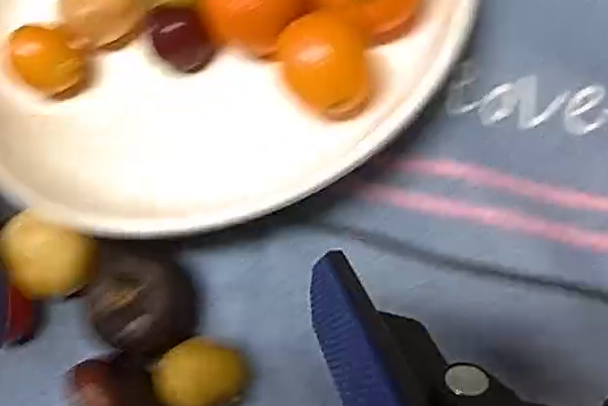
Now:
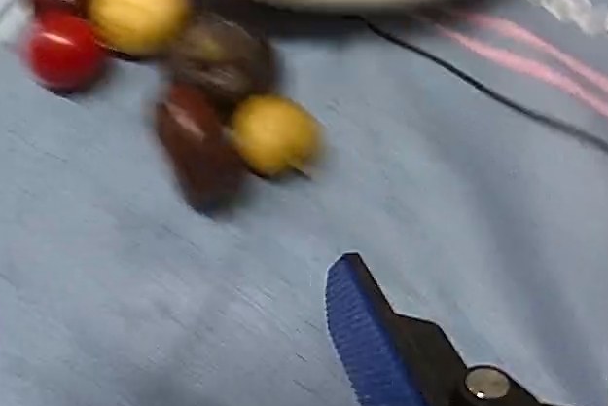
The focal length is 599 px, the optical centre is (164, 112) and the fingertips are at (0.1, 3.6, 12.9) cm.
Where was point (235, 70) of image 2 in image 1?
[150, 312]
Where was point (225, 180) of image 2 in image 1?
out of view
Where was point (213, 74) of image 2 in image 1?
[129, 319]
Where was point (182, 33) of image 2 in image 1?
[89, 280]
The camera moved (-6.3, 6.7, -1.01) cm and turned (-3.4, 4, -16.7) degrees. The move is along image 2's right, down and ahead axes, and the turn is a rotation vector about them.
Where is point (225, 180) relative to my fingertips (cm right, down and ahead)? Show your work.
In image 1: out of view, so can't triangulate
Depth by eye ≈ 17.9 cm
Right of the camera = (x − centre x) × depth ÷ focal length = (225 − 164) × 17.9 ÷ 599 = 1.8 cm
Down from the camera = (y − centre y) × depth ÷ focal length = (180 − 112) × 17.9 ÷ 599 = 2.0 cm
Offset = (right, down, depth) − fingertips = (1.8, 2.0, 17.9) − (0.1, 3.6, 12.9) = (1.7, -1.6, 5.0) cm
Would closing now pinch that exact spot? no
